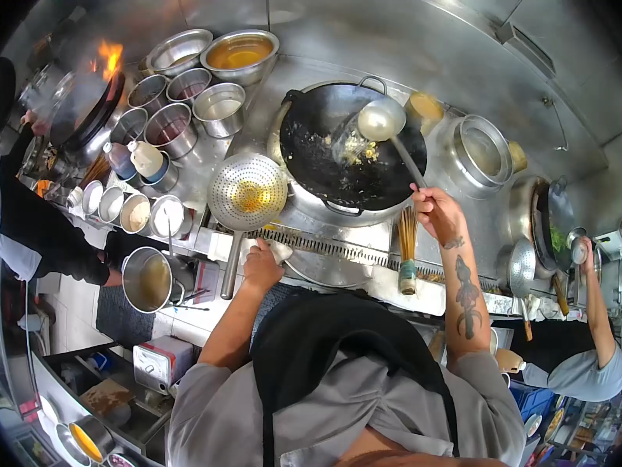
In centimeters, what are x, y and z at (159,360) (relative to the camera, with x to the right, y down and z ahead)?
(-78.2, 64.5, 91.2)

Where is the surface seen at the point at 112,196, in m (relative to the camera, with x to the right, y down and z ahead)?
(-0.692, -0.131, 0.612)

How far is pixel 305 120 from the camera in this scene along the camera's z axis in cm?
71.0

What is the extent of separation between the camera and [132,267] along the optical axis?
0.807 meters

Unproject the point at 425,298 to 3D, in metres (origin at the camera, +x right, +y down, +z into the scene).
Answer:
(0.346, 0.196, 0.644)

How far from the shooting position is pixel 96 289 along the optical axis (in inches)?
48.42

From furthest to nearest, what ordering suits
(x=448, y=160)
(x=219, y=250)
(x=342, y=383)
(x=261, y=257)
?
1. (x=448, y=160)
2. (x=219, y=250)
3. (x=261, y=257)
4. (x=342, y=383)

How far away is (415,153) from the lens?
65.0 cm

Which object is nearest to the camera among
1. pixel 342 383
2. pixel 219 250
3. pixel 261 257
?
pixel 342 383

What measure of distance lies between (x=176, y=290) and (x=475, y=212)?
4.176 ft

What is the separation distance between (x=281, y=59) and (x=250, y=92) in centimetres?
30.5

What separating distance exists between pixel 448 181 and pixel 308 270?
683mm

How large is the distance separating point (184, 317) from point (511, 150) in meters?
2.088

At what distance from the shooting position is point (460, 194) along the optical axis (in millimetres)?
852

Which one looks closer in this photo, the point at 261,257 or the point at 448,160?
the point at 261,257

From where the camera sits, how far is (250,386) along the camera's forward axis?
0.242m

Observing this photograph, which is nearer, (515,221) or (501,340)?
(501,340)

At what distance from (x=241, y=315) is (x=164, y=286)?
0.680 m

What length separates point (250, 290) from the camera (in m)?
0.499

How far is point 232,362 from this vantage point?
377mm

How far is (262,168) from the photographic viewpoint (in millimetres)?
698

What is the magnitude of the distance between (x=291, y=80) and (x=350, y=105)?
385mm

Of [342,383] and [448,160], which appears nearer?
[342,383]
